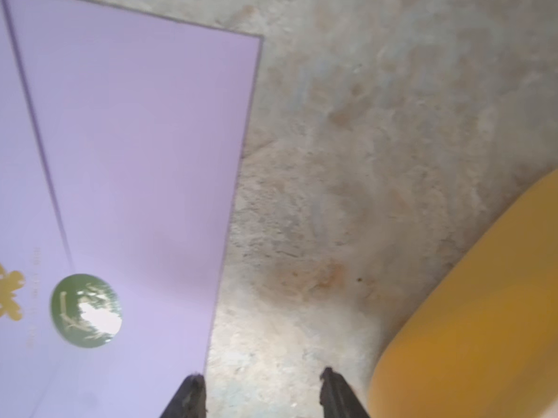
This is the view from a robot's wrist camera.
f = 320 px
**Question:** to get to the lilac envelope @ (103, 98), which way does the gripper go and how far on each axis
**Answer:** 6.3 cm to the left, 6.8 cm up and 6.4 cm forward to reach the lilac envelope.

